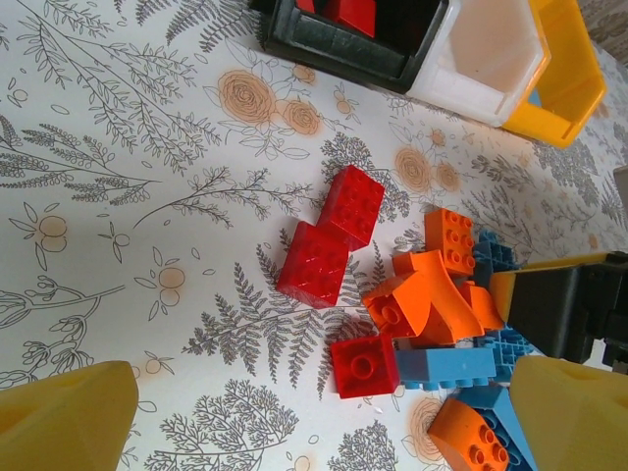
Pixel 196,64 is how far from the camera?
The depth is 0.239 m.
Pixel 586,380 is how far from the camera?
The depth is 0.076 m.
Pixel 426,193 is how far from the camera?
The depth is 0.319 m.
